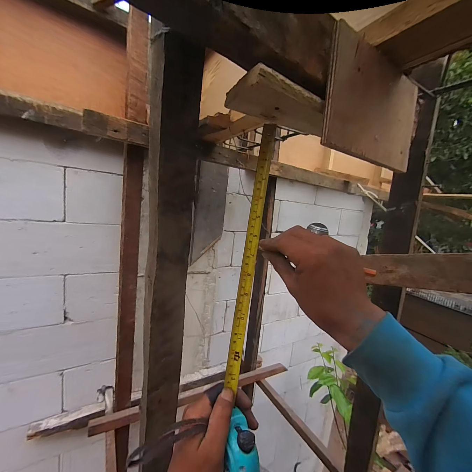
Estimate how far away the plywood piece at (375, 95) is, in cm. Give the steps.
Endpoints: (346, 21), (330, 149)
Actual size ≈ 17.1 cm
Apparent size = √((346 − 330)² + (149 − 21)²) = 129 px
Focal length ≈ 220 px
Depth = focal length × actual size / apparent size = 220 × 17.1 / 129 = 29.2 cm
